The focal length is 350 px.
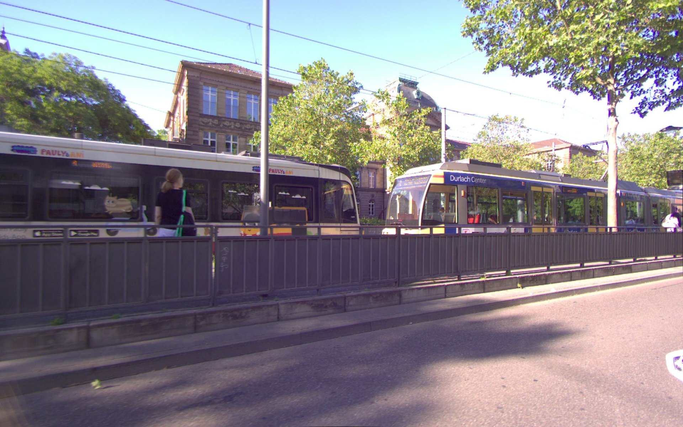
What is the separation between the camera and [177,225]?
4.40m

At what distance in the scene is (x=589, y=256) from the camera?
881 centimetres

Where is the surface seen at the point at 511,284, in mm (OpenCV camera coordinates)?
(3304, 1305, 6929)

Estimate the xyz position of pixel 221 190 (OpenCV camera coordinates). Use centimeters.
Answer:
(-379, -77, 1081)

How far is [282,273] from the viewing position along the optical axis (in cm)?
466

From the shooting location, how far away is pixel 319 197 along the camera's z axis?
12.6 m

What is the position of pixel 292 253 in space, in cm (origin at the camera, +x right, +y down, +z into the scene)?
(-69, 47, 465)

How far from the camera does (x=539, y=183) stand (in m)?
14.1

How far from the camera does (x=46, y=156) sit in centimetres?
872

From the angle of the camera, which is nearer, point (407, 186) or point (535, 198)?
point (407, 186)

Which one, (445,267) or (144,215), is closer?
(445,267)

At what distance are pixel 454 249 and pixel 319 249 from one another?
9.04 feet

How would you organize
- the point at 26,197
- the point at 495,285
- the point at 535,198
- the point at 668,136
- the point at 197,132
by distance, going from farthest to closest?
the point at 668,136 > the point at 197,132 > the point at 535,198 > the point at 26,197 > the point at 495,285

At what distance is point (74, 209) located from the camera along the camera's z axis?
1084 centimetres

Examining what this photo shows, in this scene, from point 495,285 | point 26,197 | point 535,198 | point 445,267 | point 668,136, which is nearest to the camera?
point 445,267

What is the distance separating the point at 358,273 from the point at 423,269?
1.41 metres

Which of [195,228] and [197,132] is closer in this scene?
[195,228]

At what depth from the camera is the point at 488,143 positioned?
41.2 m

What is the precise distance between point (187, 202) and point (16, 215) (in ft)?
22.9

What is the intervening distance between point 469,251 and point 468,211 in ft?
21.4

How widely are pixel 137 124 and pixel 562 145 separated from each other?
72979 mm

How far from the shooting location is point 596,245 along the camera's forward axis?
9047 millimetres

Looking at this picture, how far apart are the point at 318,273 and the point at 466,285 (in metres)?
2.93
